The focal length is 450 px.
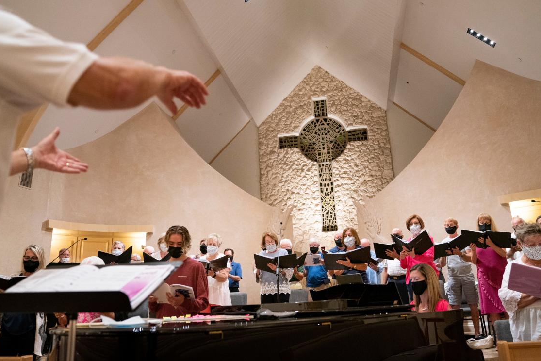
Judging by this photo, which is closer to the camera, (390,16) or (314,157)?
(390,16)

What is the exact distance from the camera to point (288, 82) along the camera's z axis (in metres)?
11.2

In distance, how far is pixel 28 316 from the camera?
3575 mm

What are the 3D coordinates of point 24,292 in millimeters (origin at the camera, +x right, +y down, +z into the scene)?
(-597, 271, 1087)

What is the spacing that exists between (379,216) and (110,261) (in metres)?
5.07

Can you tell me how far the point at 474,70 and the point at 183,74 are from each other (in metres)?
7.58

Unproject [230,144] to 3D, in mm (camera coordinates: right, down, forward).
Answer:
(-1023, -919, 11352)

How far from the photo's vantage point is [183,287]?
2.30 m

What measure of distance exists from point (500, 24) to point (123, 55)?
18.5 feet

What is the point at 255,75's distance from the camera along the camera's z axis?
976 cm

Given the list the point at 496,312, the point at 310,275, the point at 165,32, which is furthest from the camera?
the point at 165,32

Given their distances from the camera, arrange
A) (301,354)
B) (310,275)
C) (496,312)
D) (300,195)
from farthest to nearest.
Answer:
1. (300,195)
2. (310,275)
3. (496,312)
4. (301,354)

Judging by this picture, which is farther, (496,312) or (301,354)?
(496,312)

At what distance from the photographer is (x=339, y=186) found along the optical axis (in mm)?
10437

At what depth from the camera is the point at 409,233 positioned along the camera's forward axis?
7.84 metres

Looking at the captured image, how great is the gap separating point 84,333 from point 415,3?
24.1 feet

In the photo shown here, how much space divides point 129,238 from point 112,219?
1.93ft

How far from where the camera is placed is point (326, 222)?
33.4 feet

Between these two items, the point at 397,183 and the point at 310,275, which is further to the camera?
the point at 397,183

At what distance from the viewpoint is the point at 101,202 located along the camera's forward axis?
26.1 ft

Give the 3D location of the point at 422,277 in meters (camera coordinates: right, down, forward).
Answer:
(1.12, 0.72, 3.29)

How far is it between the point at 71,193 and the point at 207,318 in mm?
6424

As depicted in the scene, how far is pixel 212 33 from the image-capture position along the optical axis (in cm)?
781
